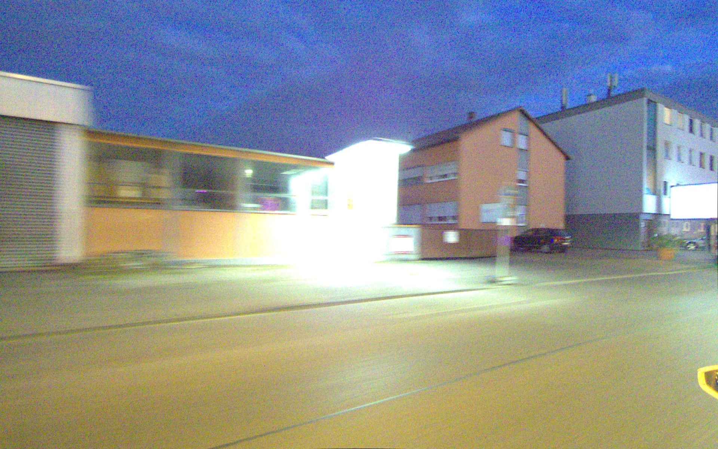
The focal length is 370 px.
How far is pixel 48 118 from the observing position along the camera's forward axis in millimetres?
11202

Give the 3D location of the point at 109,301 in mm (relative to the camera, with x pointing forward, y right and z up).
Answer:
(7709, -5278, -1494)

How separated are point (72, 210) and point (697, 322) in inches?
625

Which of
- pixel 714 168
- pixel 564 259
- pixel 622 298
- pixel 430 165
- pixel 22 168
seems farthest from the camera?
pixel 714 168

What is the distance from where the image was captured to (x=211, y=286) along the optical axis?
31.7ft

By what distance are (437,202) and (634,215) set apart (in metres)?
17.9

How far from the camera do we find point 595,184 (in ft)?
112

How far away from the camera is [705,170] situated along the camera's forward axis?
38.2m

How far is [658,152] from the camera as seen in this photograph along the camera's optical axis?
3251 centimetres

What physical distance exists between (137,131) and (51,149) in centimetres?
239

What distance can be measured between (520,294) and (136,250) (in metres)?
12.1

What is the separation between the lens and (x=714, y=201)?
2909cm

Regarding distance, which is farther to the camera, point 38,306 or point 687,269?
point 687,269

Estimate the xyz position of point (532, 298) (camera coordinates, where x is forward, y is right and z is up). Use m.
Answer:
(8.65, 4.01, -1.62)

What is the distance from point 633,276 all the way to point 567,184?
2498 centimetres

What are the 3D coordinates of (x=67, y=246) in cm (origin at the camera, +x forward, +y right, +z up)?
(1147, -916, -57)

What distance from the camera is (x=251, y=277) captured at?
1143cm

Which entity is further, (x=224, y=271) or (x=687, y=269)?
(x=687, y=269)

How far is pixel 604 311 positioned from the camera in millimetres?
7170

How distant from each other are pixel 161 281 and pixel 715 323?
40.2 ft

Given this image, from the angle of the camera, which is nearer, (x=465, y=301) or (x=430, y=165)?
(x=465, y=301)

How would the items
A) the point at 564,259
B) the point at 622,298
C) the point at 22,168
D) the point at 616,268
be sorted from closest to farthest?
the point at 622,298 → the point at 22,168 → the point at 616,268 → the point at 564,259

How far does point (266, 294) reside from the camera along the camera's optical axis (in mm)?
8826
